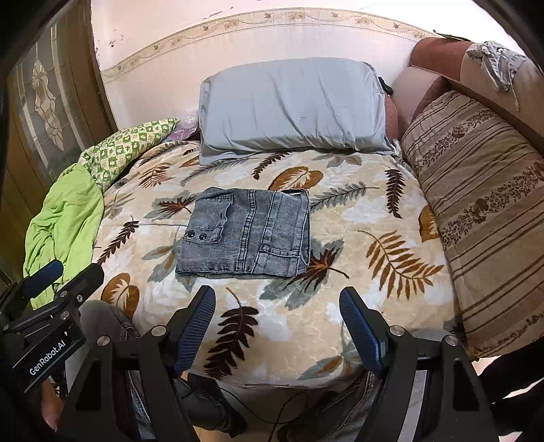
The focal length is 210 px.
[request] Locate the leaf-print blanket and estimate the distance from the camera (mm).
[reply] [374, 218], 393 millimeters
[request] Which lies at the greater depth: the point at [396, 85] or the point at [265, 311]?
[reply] The point at [396, 85].
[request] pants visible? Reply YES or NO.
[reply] YES.
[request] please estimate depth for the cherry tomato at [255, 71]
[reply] This photo doesn't show any cherry tomato.
